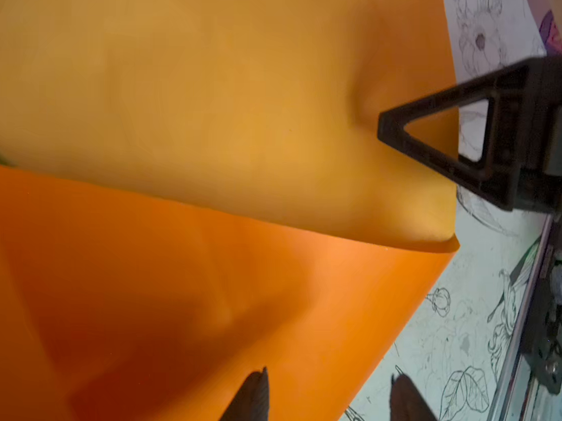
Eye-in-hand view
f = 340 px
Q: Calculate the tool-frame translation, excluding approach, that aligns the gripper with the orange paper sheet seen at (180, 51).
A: Left: 5.9 centimetres and up: 7.6 centimetres
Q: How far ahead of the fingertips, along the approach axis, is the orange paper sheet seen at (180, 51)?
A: Approximately 9.2 centimetres
